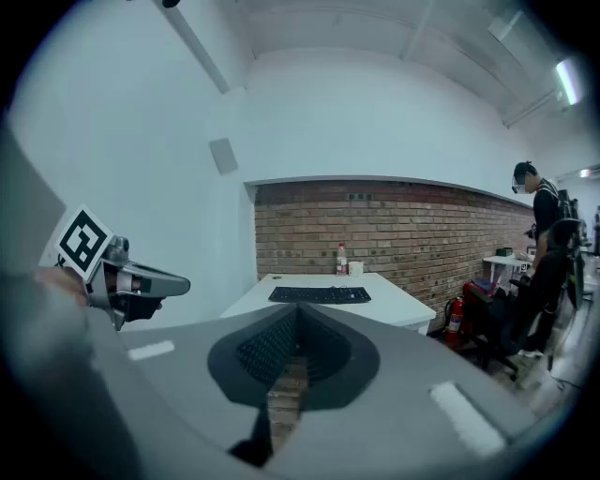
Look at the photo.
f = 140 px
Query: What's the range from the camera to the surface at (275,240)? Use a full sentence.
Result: The estimated depth of the surface at (275,240) from the camera is 102.5 cm.
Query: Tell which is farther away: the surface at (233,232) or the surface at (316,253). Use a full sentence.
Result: Ranking the surface at (233,232) and the surface at (316,253) by depth, the farther comes out as the surface at (316,253).
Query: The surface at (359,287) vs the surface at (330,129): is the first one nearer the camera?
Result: Yep.
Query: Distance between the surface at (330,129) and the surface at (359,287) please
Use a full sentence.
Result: The distance separating the surface at (330,129) and the surface at (359,287) is roughly 97.9 cm.
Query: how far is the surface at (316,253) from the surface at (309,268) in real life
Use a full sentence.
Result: From the surface at (309,268) to the surface at (316,253) it is 11.9 cm.
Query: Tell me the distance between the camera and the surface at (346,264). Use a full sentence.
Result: The surface at (346,264) lies at roughly 97.3 cm from the camera.
